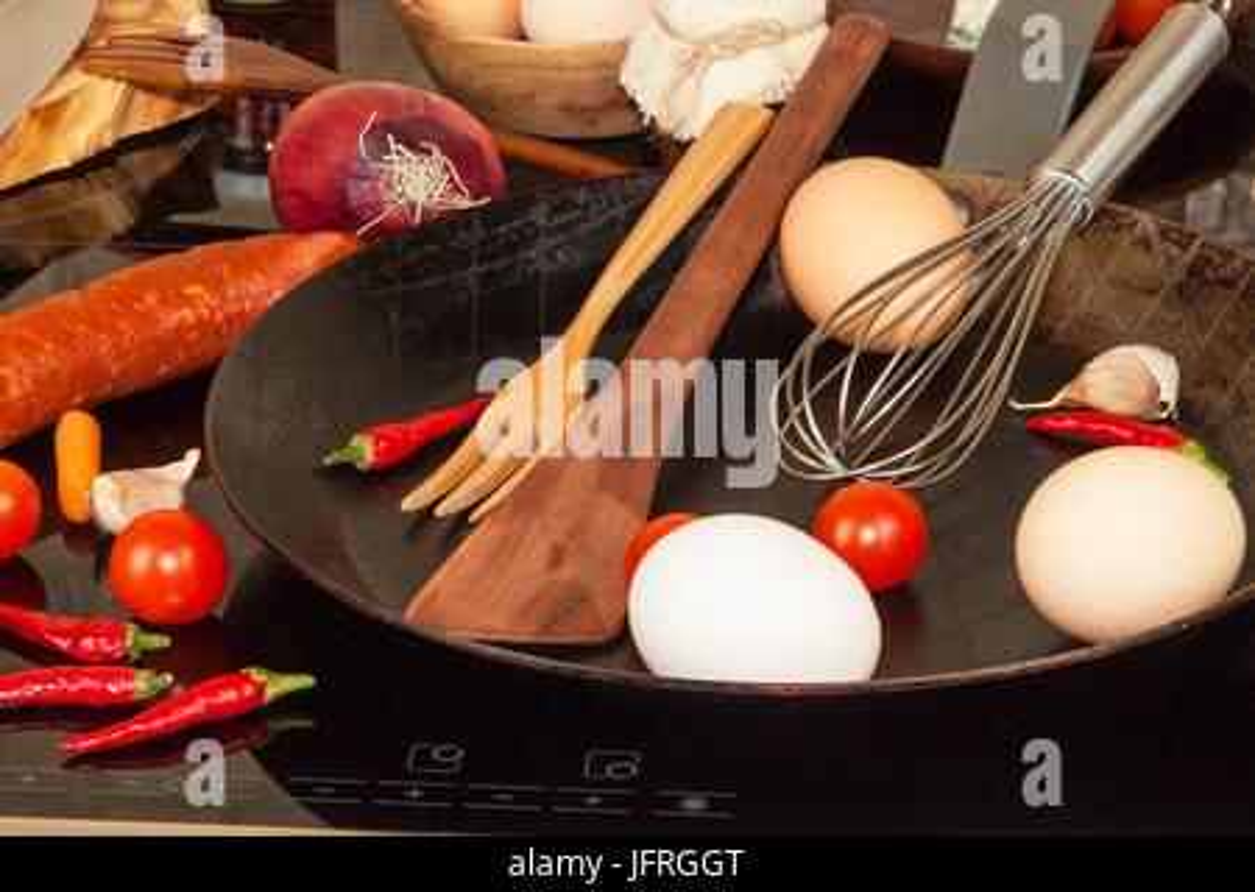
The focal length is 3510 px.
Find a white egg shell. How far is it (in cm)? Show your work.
Pixel: (751, 606)
Endpoints: (631, 586), (879, 628)
Size in the image = sqrt((879 - 631)**2 + (628 - 586)**2) = 252 px
Real size ~ 5.7 cm
Depth = focal length * real size / size in the image = 3510 * 5.7 / 252 = 79.4 cm
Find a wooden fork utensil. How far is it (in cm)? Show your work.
Pixel: (570, 352)
Endpoints: (447, 514), (754, 104)
Size in the image = sqrt((754 - 447)**2 + (514 - 104)**2) = 512 px
Real size ~ 13.5 cm
Depth = focal length * real size / size in the image = 3510 * 13.5 / 512 = 92.5 cm
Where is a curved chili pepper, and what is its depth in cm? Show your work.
Pixel: (193, 709)
Endpoints: (62, 748), (310, 675)
Size in the image = sqrt((310 - 62)**2 + (748 - 675)**2) = 259 px
Real size ~ 6.1 cm
Depth = focal length * real size / size in the image = 3510 * 6.1 / 259 = 82.7 cm
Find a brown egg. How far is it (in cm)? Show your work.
Pixel: (1128, 542)
Endpoints: (1016, 567), (1242, 519)
Size in the image = sqrt((1242 - 1016)**2 + (567 - 519)**2) = 231 px
Real size ~ 5.4 cm
Depth = focal length * real size / size in the image = 3510 * 5.4 / 231 = 82.1 cm
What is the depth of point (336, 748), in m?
0.82
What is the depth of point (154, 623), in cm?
86.1
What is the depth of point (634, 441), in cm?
88.9
